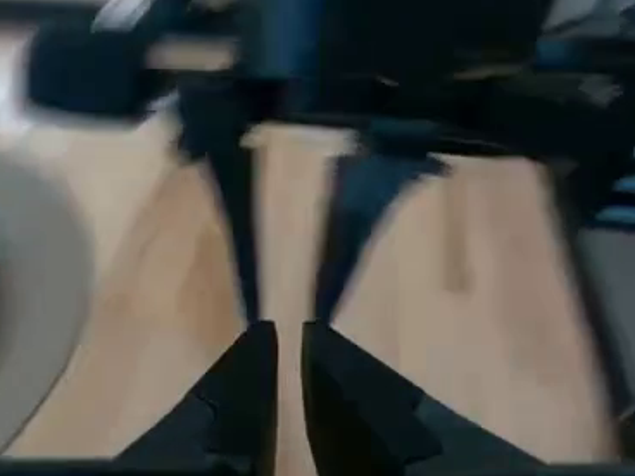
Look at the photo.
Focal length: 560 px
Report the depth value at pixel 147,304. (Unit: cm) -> About 34.2 centimeters
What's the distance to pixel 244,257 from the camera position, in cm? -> About 19.6 centimeters
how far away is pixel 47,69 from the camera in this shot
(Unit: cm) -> About 15.9 centimeters
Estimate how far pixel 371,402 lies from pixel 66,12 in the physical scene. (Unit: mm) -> About 721 millimeters
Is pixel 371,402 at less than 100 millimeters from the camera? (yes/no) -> Yes
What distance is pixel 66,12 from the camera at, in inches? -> About 25.6 inches
